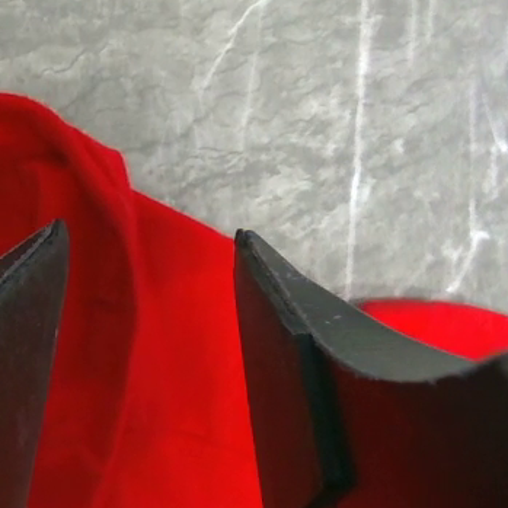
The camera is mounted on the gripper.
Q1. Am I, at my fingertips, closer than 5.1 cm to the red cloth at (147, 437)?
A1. no

